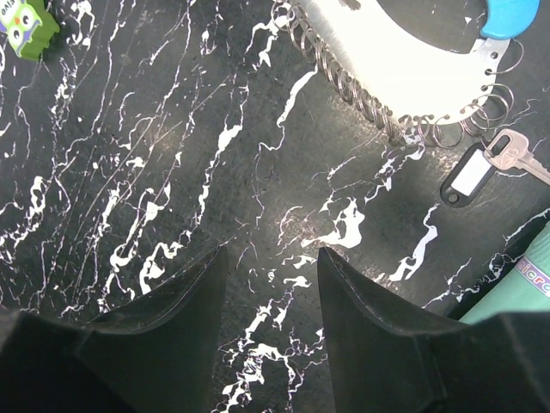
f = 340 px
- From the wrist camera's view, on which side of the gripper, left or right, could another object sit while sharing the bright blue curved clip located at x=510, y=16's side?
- Right
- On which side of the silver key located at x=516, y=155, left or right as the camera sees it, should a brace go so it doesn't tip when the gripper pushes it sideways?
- Right
